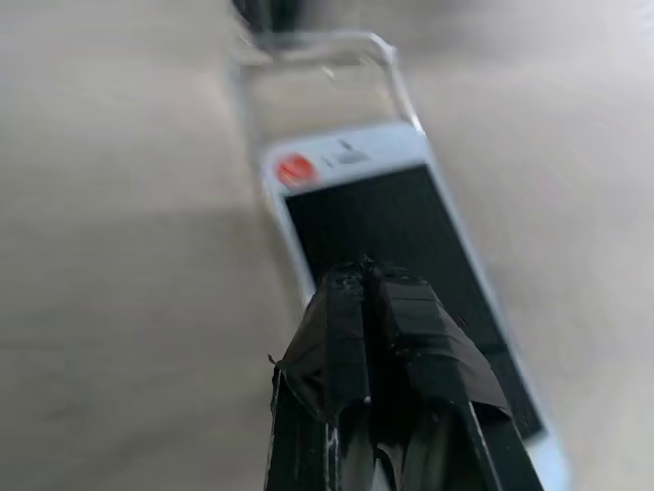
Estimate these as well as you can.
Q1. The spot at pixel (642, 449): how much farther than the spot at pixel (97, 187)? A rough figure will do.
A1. approx. 3 cm

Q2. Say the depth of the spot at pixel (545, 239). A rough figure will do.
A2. approx. 15 cm

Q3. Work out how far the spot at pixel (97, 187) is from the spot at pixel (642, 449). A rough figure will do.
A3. approx. 19 cm

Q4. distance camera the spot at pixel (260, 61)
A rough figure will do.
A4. approx. 13 cm

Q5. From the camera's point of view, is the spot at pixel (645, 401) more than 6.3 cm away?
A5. yes

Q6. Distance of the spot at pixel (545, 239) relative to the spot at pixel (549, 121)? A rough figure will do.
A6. approx. 5 cm

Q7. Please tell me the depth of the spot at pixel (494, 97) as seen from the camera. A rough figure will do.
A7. approx. 16 cm

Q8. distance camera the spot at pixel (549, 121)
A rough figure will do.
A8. approx. 16 cm

